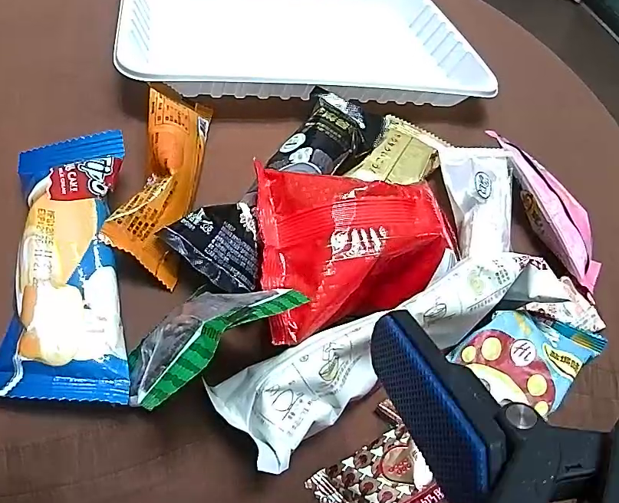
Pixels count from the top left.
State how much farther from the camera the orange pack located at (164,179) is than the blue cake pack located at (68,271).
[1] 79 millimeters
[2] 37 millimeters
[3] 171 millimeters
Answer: [2]
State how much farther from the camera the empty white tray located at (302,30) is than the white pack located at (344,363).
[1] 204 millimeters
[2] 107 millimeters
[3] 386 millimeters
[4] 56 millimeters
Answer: [1]
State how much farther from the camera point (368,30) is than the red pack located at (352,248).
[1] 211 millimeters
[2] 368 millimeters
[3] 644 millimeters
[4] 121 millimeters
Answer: [1]
